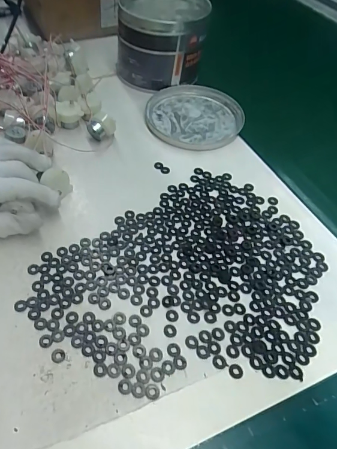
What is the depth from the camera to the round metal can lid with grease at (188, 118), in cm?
47.9
